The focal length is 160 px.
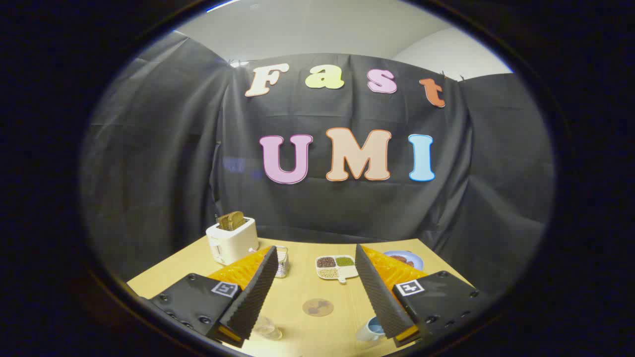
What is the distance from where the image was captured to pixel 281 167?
847mm

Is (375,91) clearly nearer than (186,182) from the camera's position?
No

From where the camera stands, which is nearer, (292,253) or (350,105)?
(292,253)

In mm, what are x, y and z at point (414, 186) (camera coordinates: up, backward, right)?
(-12, -836, 537)

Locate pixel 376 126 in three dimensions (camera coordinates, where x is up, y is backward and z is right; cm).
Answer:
(36.7, -80.8, 30.0)

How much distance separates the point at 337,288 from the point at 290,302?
159 mm

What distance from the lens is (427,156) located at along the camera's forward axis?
2.678ft

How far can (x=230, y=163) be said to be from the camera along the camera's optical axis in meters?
0.849

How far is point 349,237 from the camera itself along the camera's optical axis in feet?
2.858

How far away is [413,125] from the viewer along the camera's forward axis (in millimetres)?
799

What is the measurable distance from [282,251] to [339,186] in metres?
0.479

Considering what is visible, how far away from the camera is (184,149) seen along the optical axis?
2.078 ft

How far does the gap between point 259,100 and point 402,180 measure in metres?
0.993

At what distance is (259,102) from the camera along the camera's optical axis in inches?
31.73

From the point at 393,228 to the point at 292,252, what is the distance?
584mm

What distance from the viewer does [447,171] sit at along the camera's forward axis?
799mm

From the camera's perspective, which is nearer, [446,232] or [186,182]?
[186,182]

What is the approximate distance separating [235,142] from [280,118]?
11.96 inches

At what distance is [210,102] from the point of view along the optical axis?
703mm

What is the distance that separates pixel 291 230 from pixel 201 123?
91.4 cm

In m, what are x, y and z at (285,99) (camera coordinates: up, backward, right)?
(0.561, -0.800, -0.211)
